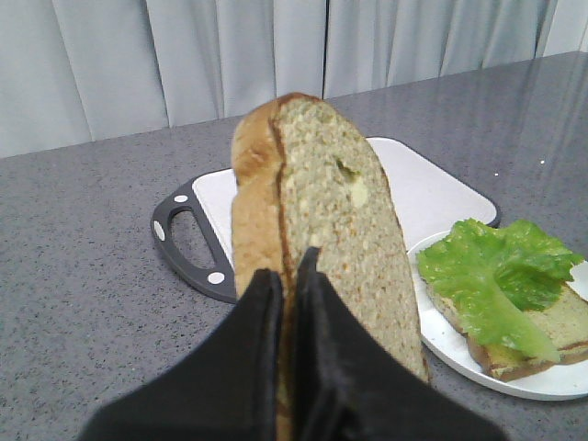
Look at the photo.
Q: does point [175, 368] sit closer to the lens than point [468, 110] does
Return a boolean.
A: true
Q: does point [130, 265] sit closer to the lens than point [540, 117] does
Return a boolean.
A: true
Q: What is the depth value of point [556, 131], in cm? Say it as you would aloud.
A: sixty-eight centimetres
Q: Depth of point [17, 109] from the viewer, in cm? Say it as you would aloud.
A: sixty-two centimetres
